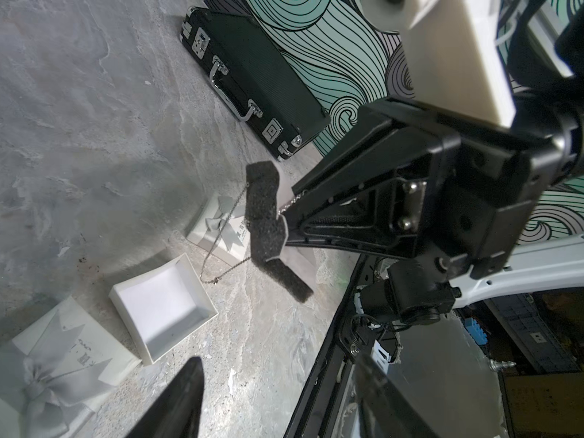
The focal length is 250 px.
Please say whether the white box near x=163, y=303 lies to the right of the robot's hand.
no

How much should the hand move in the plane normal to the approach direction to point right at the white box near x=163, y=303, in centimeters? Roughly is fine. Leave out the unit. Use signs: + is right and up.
-12, -10

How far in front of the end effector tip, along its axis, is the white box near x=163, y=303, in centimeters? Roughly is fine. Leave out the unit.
13

